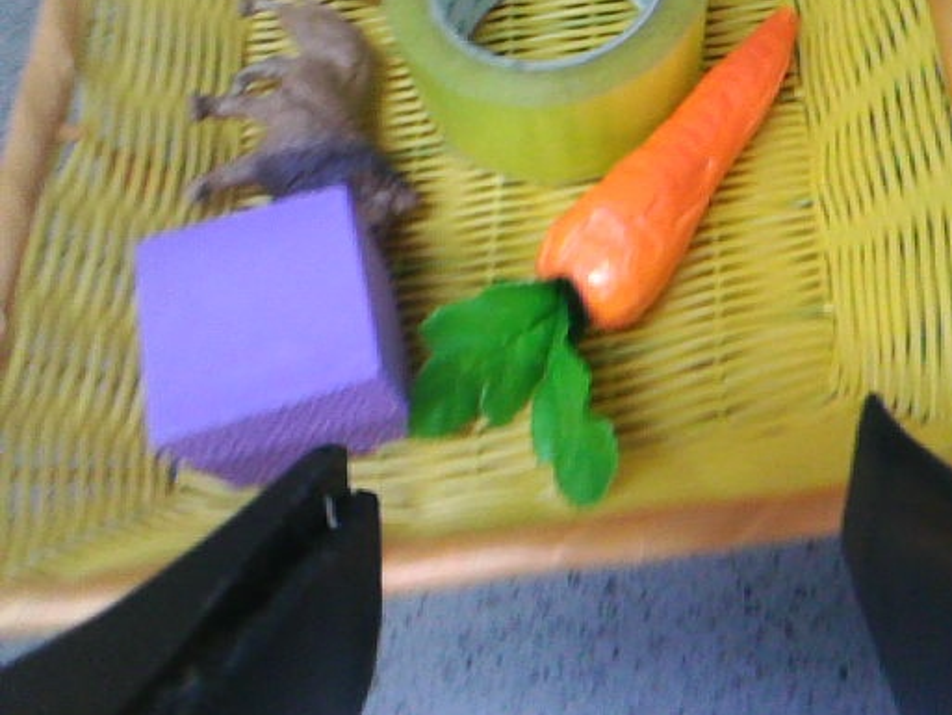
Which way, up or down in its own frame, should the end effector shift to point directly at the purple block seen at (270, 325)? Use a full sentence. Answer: In the gripper's frame, the vertical direction toward the purple block seen at (270, 325) is down.
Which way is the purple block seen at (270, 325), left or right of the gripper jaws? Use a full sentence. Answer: To center on the purple block seen at (270, 325), the arm must translate left.
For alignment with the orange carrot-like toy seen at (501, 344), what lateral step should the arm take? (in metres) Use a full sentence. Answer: The lateral move that lines the hand up with the orange carrot-like toy seen at (501, 344) is 0.031 metres left.
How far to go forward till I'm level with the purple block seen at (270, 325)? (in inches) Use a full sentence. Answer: Depth-wise, along the approach, the purple block seen at (270, 325) lies in front of the fingers by 4.9 inches.
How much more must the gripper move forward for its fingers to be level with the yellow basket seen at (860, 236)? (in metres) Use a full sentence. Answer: Depth-wise, along the approach, the yellow basket seen at (860, 236) lies in front of the fingers by 0.179 metres.
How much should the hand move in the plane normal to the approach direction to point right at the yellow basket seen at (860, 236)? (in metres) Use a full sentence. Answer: Aligning the claw with the yellow basket seen at (860, 236) in the gripper frame takes 0.083 metres right and 0.027 metres down.
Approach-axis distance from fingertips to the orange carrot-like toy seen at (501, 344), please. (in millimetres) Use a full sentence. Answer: The approach depth from the fingertips to the orange carrot-like toy seen at (501, 344) is about 155 millimetres.
